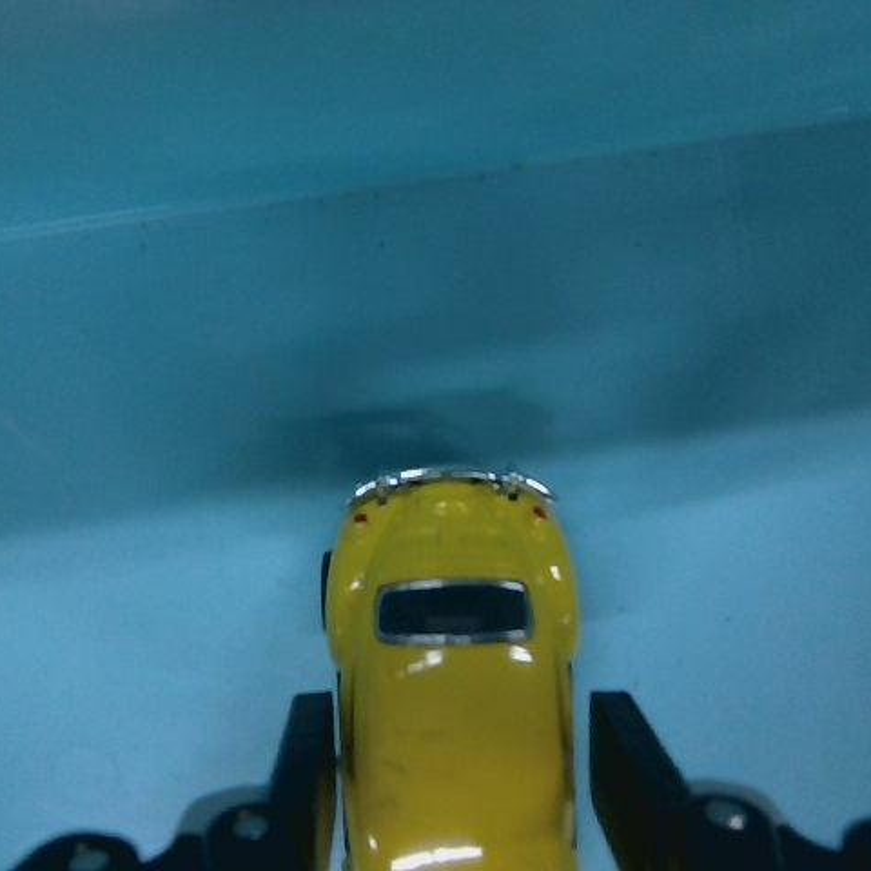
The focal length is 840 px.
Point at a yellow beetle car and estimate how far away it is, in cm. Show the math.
Location: (450, 588)
Edges: (338, 670), (570, 670)
Size in pixels = 570 - 338 = 232 px
Actual size ≈ 3.9 cm
Depth = focal length * actual size / size in pixels = 840 * 3.9 / 232 = 14.1 cm
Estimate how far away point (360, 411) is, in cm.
16.8
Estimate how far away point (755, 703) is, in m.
0.177
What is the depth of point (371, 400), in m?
0.168
